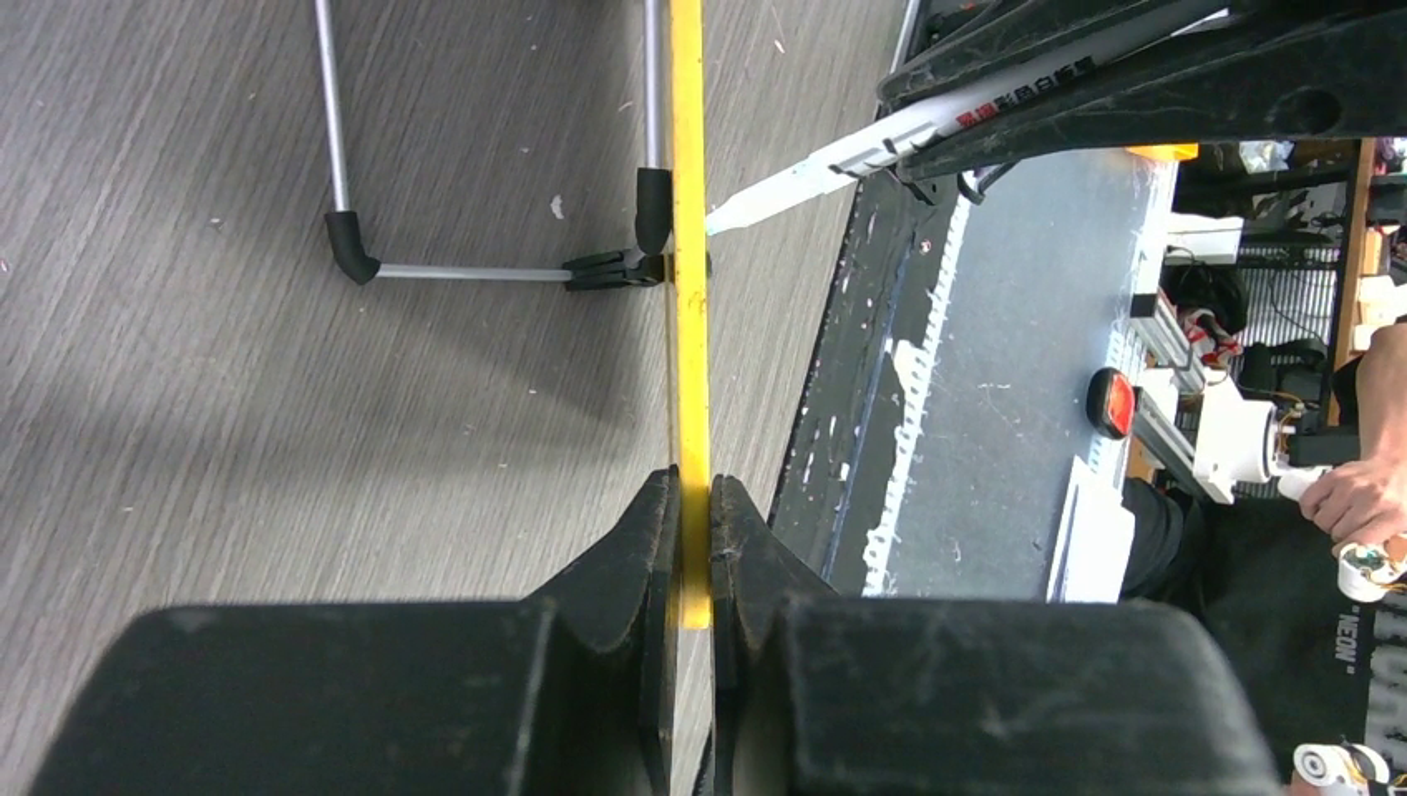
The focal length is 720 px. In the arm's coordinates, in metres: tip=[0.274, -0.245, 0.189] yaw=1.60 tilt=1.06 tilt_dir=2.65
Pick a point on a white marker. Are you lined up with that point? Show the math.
White marker: pixel (944, 115)
Spot straight below the gripper: (404, 444)
Offset right in the image ≈ 0.047 m
Offset up in the image ≈ 0.081 m
Image right, in the arm's axes = (cos(yaw), sin(yaw)) = (cos(1.60), sin(1.60)) = (-0.029, 1.000)
Image up, in the arm's axes = (-sin(yaw), cos(yaw)) = (-1.000, -0.029)
Move = offset right × image right + offset up × image up = 0.047 × (-0.029, 1.000) + 0.081 × (-1.000, -0.029) = (-0.082, 0.045) m
Target = tip + move = (0.274, -0.245) + (-0.082, 0.045) = (0.192, -0.200) m
Distance to move = √((-0.082)² + 0.045²) = 0.094 m
Lined up (within 0.02 m)? 0.094 ≥ 0.02, so no
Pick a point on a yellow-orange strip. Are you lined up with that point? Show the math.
Yellow-orange strip: pixel (686, 181)
Spot straight below the gripper: (404, 444)
Offset right in the image ≈ -0.013 m, ignoring height (the point only appears right of the landing spot because of the viewpoint)
Offset up in the image ≈ 0.057 m
Image right, in the arm's axes = (cos(yaw), sin(yaw)) = (cos(1.60), sin(1.60)) = (-0.029, 1.000)
Image up, in the arm's axes = (-sin(yaw), cos(yaw)) = (-1.000, -0.029)
Move = offset right × image right + offset up × image up = -0.013 × (-0.029, 1.000) + 0.057 × (-1.000, -0.029) = (-0.057, -0.015) m
Target = tip + move = (0.274, -0.245) + (-0.057, -0.015) = (0.217, -0.260) m
Distance to move = √((-0.057)² + (-0.015)²) = 0.059 m
Lined up (within 0.02 m)? 0.059 ≥ 0.02, so no
